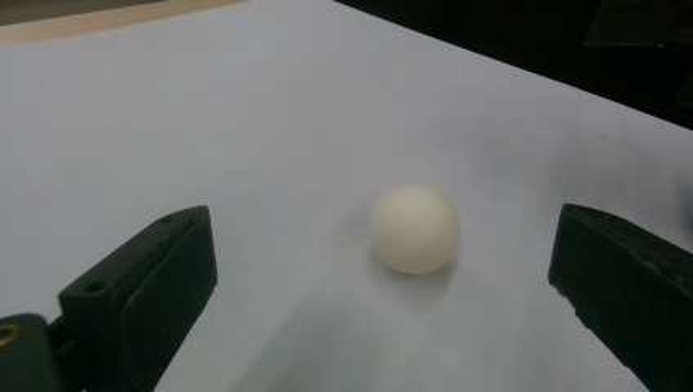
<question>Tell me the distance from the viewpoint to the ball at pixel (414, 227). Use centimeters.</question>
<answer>14.2cm.</answer>
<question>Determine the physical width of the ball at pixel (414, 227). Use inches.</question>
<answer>1.5in.</answer>
